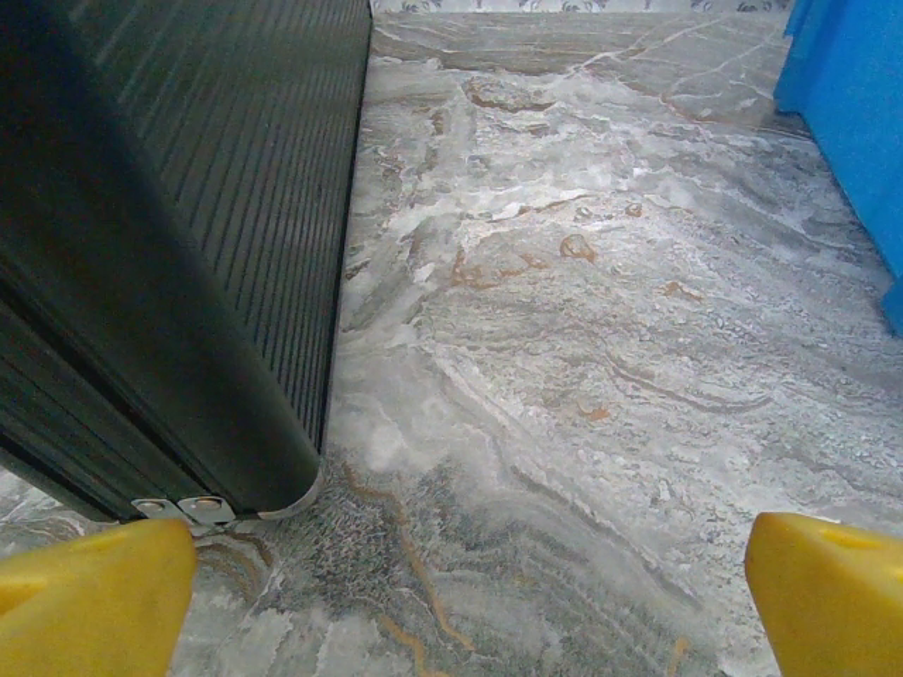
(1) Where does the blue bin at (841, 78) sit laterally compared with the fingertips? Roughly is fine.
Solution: 0.15 m right
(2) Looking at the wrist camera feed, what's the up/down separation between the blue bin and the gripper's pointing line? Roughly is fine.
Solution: 0.07 m up
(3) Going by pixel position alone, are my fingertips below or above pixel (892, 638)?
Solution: above
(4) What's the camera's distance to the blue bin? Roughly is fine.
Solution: 0.22 m
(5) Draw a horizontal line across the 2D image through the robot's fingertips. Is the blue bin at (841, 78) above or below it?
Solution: above
